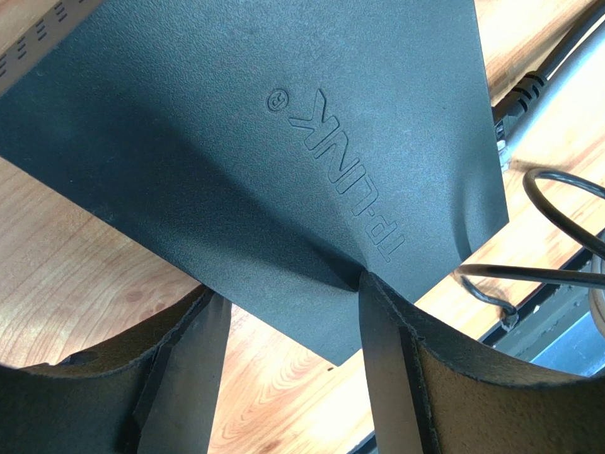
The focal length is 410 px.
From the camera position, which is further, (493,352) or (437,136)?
(437,136)

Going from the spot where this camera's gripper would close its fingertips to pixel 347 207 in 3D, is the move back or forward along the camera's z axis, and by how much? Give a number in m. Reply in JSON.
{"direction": "back", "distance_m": 0.027}

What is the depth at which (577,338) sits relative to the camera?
48.0 cm

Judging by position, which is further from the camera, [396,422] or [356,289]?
[356,289]

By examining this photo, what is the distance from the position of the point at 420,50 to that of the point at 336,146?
31mm

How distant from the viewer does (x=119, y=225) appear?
0.298ft

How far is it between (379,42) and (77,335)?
127mm

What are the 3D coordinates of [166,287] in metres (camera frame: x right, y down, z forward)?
(-0.047, 0.021, 0.140)

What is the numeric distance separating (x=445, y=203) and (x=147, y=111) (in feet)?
0.35

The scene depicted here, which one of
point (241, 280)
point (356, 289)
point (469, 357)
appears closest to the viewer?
point (469, 357)

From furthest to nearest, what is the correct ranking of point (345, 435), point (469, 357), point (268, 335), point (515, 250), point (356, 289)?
point (345, 435)
point (515, 250)
point (268, 335)
point (356, 289)
point (469, 357)

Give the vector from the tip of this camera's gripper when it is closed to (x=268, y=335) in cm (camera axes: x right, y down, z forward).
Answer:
(-1.2, 2.9, 3.7)

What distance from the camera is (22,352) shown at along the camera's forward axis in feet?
0.41

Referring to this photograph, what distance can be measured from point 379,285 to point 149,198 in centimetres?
7.2

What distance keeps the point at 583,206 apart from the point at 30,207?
314 mm

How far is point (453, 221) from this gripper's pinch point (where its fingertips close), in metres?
0.07

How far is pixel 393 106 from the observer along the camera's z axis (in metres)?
0.11

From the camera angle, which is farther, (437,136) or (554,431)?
(437,136)

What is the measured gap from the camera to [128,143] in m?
0.08

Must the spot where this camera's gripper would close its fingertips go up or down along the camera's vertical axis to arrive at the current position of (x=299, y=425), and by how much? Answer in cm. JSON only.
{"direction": "down", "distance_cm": 10.9}

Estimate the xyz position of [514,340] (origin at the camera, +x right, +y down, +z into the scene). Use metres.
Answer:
(0.193, 0.103, 0.373)

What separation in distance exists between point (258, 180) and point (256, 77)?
0.083 ft

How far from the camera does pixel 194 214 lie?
0.322 feet

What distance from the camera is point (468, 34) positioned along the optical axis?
10.5 cm

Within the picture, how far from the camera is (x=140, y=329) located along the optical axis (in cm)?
9.1

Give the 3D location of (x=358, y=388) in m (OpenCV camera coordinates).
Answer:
(0.038, 0.110, 0.276)

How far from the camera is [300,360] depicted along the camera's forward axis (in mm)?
215
